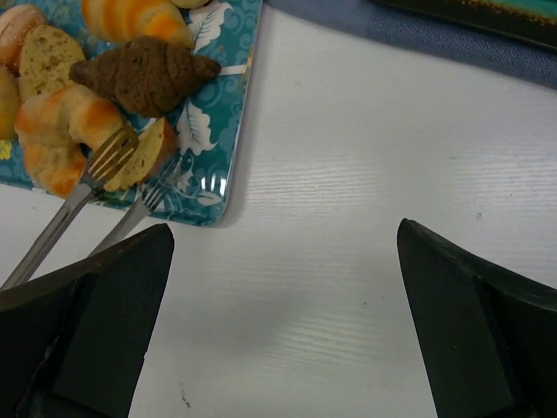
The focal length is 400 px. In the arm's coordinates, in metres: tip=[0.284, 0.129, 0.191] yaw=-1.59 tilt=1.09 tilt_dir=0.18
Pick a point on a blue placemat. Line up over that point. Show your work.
Blue placemat: pixel (326, 0)
Where the gripper would land: (371, 242)
Offset right in the picture ≈ -0.024 m
Offset up in the picture ≈ 0.197 m
Picture right, in the arm's axes = (cos(yaw), sin(yaw)) = (cos(-1.59), sin(-1.59)) = (-0.019, -1.000)
Picture up, in the arm's axes = (-sin(yaw), cos(yaw)) = (1.000, -0.019)
Move = offset right · picture right + offset up · picture up = -0.024 · (-0.019, -1.000) + 0.197 · (1.000, -0.019) = (0.197, 0.020) m
Goal = tip + move = (0.284, 0.129) + (0.197, 0.020) = (0.481, 0.149) m
Distance to move = √(0.197² + 0.020²) = 0.198 m
Lined up before moving (within 0.02 m)? 0.198 ≥ 0.02, so no
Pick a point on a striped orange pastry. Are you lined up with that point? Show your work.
Striped orange pastry: pixel (126, 7)
Where the gripper would land: (371, 242)
Offset right in the picture ≈ -0.201 m
Offset up in the picture ≈ 0.213 m
Picture right, in the arm's axes = (cos(yaw), sin(yaw)) = (cos(-1.59), sin(-1.59)) = (-0.019, -1.000)
Picture up, in the arm's axes = (-sin(yaw), cos(yaw)) = (1.000, -0.019)
Move = offset right · picture right + offset up · picture up = -0.201 · (-0.019, -1.000) + 0.213 · (1.000, -0.019) = (0.217, 0.197) m
Goal = tip + move = (0.284, 0.129) + (0.217, 0.197) = (0.501, 0.326) m
Distance to move = √(0.217² + 0.197²) = 0.293 m
Lined up (within 0.02 m)? 0.293 ≥ 0.02, so no
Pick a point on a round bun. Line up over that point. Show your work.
Round bun: pixel (6, 38)
Where the gripper would land: (371, 242)
Offset right in the picture ≈ -0.356 m
Offset up in the picture ≈ 0.213 m
Picture right, in the arm's axes = (cos(yaw), sin(yaw)) = (cos(-1.59), sin(-1.59)) = (-0.019, -1.000)
Picture up, in the arm's axes = (-sin(yaw), cos(yaw)) = (1.000, -0.019)
Move = offset right · picture right + offset up · picture up = -0.356 · (-0.019, -1.000) + 0.213 · (1.000, -0.019) = (0.220, 0.352) m
Goal = tip + move = (0.284, 0.129) + (0.220, 0.352) = (0.504, 0.481) m
Distance to move = √(0.220² + 0.352²) = 0.415 m
Lined up before moving (within 0.02 m)? 0.415 ≥ 0.02, so no
